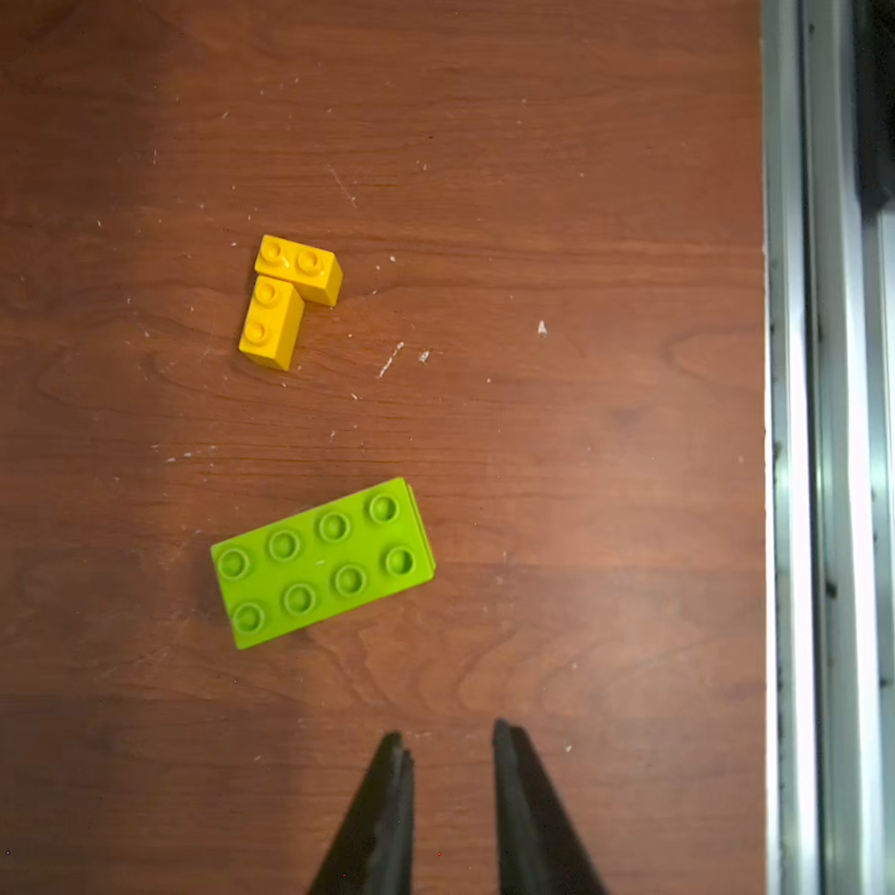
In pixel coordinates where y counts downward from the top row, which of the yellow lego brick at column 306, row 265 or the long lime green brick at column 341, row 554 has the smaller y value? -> The yellow lego brick.
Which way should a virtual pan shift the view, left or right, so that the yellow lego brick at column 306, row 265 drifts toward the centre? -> Left.
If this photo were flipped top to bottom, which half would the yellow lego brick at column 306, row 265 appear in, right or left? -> Left.
